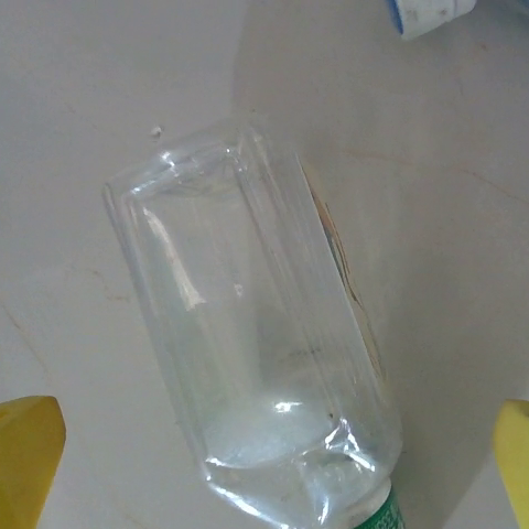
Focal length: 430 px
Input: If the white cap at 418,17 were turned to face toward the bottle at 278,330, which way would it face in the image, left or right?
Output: Left.
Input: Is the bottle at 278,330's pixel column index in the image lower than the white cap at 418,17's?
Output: Yes.
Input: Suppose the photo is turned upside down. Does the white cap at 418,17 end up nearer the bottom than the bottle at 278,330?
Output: Yes.
